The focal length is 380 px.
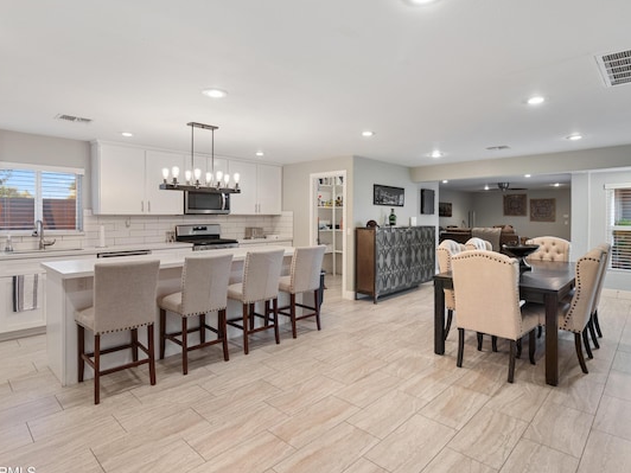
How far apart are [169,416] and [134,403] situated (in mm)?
357

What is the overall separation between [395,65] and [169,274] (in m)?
2.65

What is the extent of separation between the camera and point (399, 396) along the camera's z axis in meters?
2.72

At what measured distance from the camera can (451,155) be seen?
6.03 meters

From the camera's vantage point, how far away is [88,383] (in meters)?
3.01

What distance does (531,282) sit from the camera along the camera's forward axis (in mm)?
3156

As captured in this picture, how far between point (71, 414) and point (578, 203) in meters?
7.30

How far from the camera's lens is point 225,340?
135 inches

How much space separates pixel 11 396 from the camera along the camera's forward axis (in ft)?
9.26

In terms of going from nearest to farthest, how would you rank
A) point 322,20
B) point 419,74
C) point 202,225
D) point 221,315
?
point 322,20, point 419,74, point 221,315, point 202,225

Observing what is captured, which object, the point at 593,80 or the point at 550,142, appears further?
the point at 550,142

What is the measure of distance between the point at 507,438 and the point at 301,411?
1286 millimetres

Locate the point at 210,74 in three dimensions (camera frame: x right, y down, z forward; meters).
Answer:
(-0.75, -1.17, 2.76)

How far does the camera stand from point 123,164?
17.1ft

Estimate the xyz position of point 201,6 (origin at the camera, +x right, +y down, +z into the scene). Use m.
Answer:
(-0.56, -1.14, 1.90)

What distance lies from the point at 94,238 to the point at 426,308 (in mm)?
4731

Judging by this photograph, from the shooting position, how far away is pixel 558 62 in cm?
242

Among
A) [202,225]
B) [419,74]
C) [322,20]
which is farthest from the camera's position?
[202,225]

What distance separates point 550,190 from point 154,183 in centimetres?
1155

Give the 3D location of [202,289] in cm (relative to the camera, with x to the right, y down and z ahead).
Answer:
(-95, 45, 320)

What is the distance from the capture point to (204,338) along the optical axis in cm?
372

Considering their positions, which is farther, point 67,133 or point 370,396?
point 67,133

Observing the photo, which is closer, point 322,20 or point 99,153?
point 322,20
